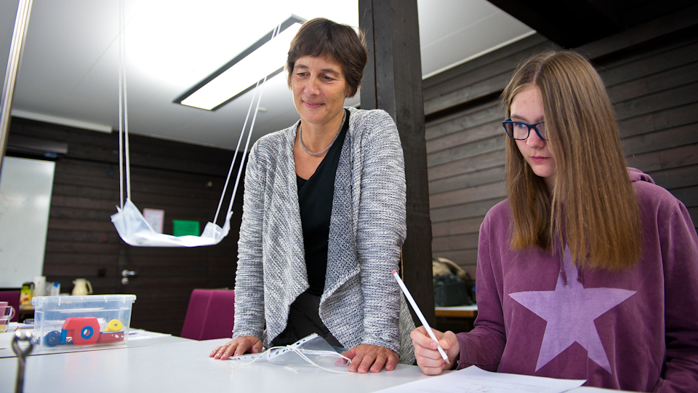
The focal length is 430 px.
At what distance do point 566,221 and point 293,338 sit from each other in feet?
2.24

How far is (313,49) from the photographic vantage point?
1.09 m

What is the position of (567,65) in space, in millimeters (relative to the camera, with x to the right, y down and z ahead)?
(417, -249, 823)

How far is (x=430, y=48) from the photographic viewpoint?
349 cm

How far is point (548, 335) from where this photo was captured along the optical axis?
2.64ft

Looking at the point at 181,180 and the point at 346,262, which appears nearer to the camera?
the point at 346,262

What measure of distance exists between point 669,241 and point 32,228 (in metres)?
5.53

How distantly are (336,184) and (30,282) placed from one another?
14.9 ft

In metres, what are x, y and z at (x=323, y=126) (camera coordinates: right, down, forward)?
(-0.07, -0.18, 1.15)

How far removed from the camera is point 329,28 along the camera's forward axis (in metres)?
1.10

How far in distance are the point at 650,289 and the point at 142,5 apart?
10.4 feet

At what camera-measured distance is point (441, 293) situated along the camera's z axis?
9.84 feet

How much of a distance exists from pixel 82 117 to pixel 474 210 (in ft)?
14.2

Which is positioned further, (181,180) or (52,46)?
(181,180)

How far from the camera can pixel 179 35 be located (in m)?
3.19

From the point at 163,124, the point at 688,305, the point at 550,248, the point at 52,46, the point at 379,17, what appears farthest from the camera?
the point at 163,124

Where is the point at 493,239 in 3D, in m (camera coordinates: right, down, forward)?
(0.32, 0.10, 0.97)

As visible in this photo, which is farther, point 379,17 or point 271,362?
point 379,17

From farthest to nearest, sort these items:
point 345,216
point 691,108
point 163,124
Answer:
point 163,124, point 691,108, point 345,216

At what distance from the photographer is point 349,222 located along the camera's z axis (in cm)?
100

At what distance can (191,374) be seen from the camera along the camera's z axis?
2.62 ft

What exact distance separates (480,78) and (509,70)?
25cm

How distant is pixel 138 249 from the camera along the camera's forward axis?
534cm
